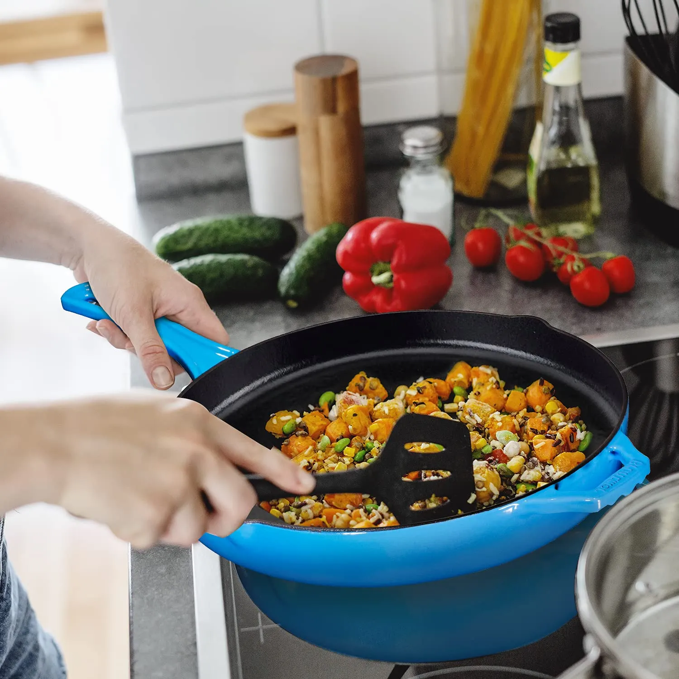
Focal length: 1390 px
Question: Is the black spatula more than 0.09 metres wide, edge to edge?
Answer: No.

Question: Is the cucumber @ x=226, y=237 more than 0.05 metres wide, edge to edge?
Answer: No.

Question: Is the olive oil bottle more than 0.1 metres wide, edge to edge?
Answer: No.

